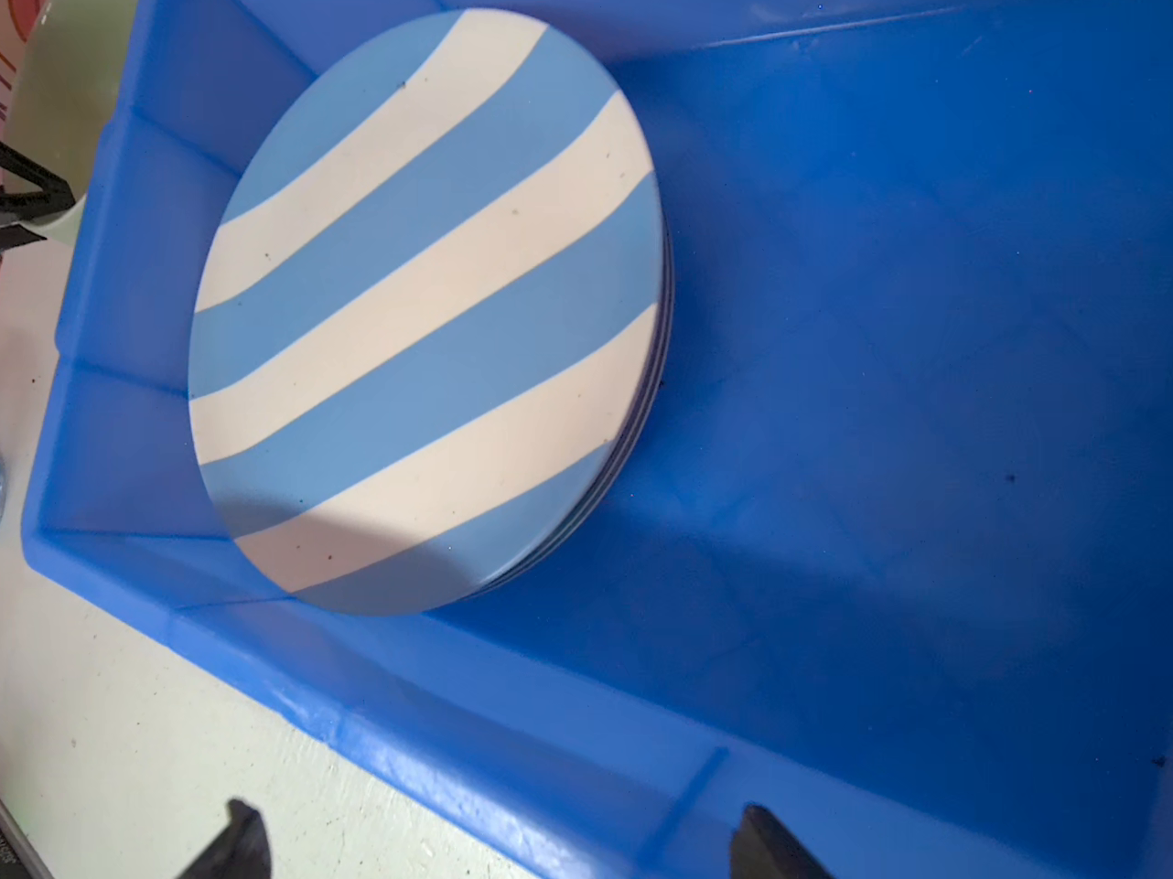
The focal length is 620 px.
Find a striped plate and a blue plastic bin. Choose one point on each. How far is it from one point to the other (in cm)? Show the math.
Striped plate: at (435, 304), depth ~ 21.5 cm
Blue plastic bin: at (984, 582), depth ~ 16.3 cm
Difference in the image plane ~ 17.3 cm
Depth difference = 21.5 - 16.3 = 5.2 cm
Distance = sqrt(difference in the image plane**2 + depth difference**2) = sqrt(17.3**2 + 5.2**2) = 18.1 cm
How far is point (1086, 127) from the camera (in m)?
0.163
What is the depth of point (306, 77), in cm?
28.6
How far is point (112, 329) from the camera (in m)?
0.245
